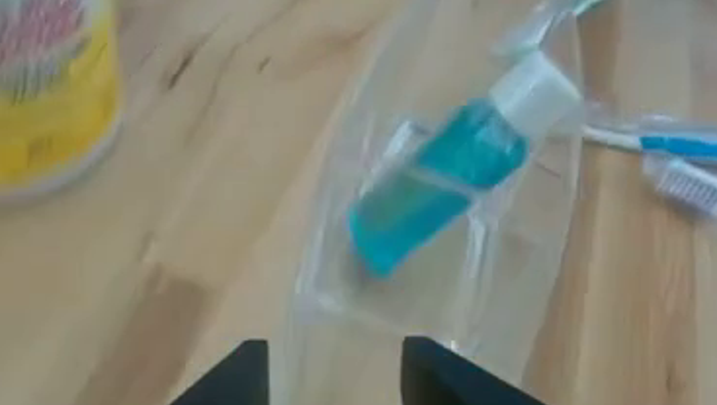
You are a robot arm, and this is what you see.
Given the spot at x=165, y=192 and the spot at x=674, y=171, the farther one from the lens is the spot at x=674, y=171.
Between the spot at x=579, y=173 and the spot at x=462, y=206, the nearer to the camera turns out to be the spot at x=462, y=206.
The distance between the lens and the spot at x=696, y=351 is 26 centimeters.
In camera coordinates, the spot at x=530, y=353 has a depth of 24 centimeters.
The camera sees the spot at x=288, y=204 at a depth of 27 centimeters.
